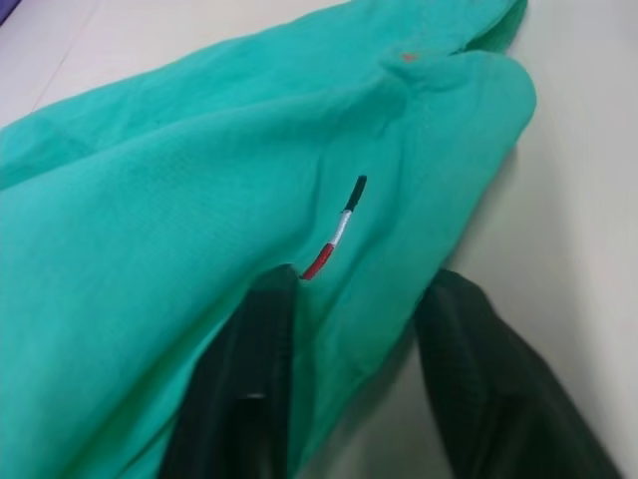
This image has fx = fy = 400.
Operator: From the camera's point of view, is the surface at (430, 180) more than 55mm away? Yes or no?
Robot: yes
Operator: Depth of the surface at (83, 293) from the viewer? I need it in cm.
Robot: 8.7cm
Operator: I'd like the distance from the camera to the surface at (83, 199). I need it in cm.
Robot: 9.8cm
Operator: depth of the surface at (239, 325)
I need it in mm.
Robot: 71mm
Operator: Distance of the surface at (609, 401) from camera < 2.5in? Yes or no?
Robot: no
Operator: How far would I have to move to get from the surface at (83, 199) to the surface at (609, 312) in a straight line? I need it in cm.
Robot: 12.8cm
